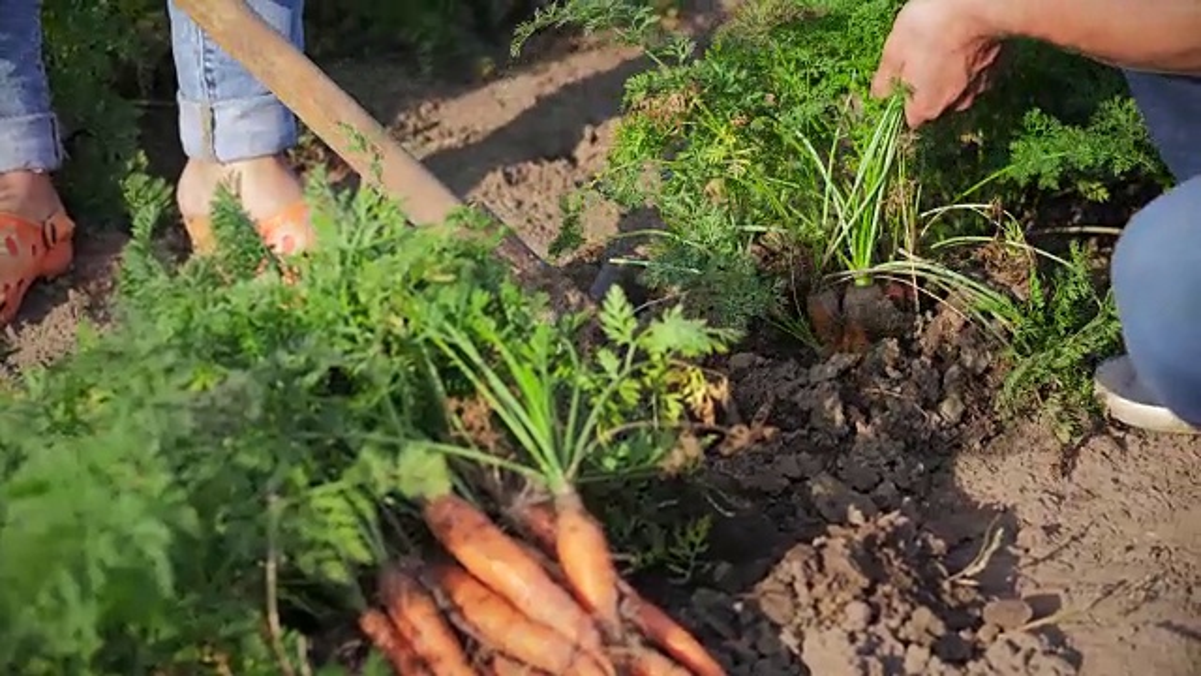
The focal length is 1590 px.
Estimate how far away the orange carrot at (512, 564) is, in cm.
166.9
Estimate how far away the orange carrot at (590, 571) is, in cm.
165.7
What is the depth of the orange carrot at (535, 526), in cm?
172.4
